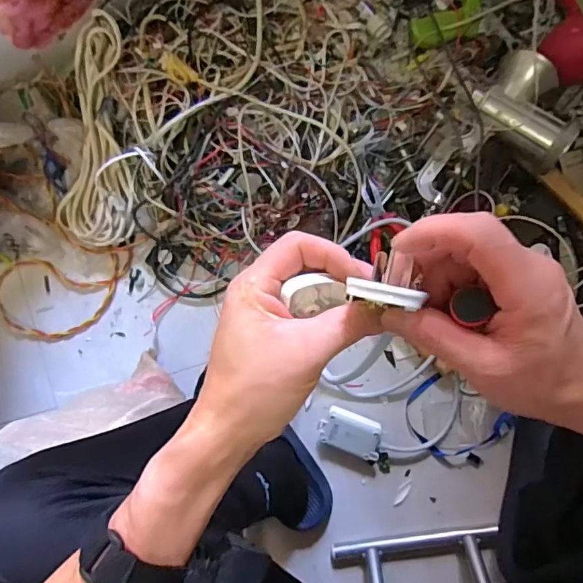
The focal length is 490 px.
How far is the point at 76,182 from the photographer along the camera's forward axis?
766 mm

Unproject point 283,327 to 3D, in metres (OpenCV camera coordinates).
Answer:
(-0.004, 0.020, 0.266)

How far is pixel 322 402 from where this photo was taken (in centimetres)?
74.2

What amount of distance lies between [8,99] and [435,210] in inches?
24.40

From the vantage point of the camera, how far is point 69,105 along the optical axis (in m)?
0.732

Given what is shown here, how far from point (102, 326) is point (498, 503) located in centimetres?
65.4

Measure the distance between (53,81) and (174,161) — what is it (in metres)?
0.217

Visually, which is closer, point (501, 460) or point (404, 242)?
point (404, 242)

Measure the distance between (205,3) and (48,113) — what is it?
27.3cm

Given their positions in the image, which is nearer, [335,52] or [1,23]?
[1,23]

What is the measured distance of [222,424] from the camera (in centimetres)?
26.4

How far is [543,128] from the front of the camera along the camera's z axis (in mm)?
629

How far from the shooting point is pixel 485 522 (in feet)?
2.267

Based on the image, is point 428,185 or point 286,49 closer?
point 428,185

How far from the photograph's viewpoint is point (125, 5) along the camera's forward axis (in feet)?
2.211

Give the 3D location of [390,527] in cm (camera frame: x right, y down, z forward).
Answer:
(14.9, 35.5, 72.4)

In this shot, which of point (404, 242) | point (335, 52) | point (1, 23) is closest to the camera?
point (404, 242)

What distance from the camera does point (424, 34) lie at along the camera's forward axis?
0.722 metres

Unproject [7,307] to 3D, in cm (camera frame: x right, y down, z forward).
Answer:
(-45.2, 2.6, 80.0)

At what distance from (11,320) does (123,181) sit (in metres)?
0.295

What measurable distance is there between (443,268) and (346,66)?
55.9cm

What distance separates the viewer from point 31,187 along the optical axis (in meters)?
0.808

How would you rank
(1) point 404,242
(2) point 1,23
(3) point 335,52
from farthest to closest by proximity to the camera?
(3) point 335,52
(2) point 1,23
(1) point 404,242
